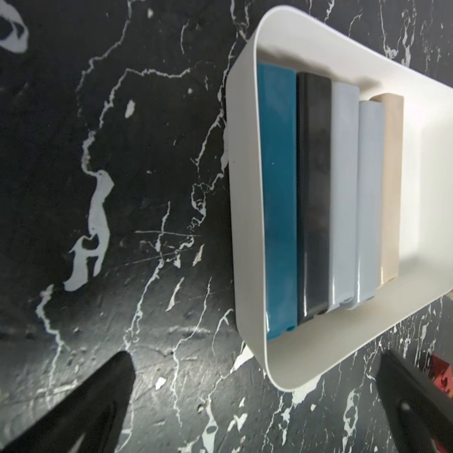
Prompt: how far forward along the tool axis is the beige bar near (x=392, y=101) relative to the finger tips
Round it.
Response: Estimated 13 cm.

Prompt: How far should you strafe to line up with the beige bar near (x=392, y=101)? Round it.
Response: 9 cm to the right, more or less.

Prompt: Give the up/down error between the gripper's forward axis and the beige bar near (x=392, y=101), measured in the wrist camera view. Round it.
Response: 8 cm up relative to the gripper axis.

